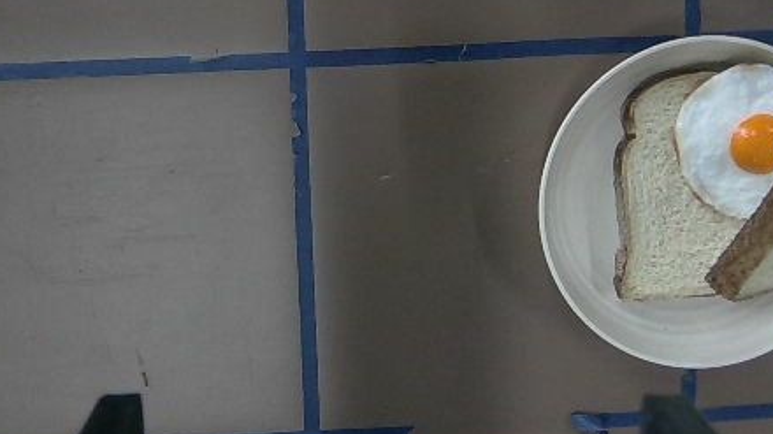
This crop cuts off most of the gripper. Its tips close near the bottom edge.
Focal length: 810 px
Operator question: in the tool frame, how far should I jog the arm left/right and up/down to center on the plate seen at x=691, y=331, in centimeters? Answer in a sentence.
Move the gripper 21.2 centimeters to the right and 10.9 centimeters down.
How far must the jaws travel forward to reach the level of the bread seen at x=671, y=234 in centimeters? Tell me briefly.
Roughly 32.5 centimeters ahead of the tips.
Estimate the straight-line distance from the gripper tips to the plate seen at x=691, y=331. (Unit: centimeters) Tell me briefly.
Roughly 41.0 centimeters.
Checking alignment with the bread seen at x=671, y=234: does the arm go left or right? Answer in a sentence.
The answer is right.
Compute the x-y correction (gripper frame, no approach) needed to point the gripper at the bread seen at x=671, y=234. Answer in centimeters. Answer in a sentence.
Aligning the claw with the bread seen at x=671, y=234 in the gripper frame takes 19.4 centimeters to the right and 4.6 centimeters down.
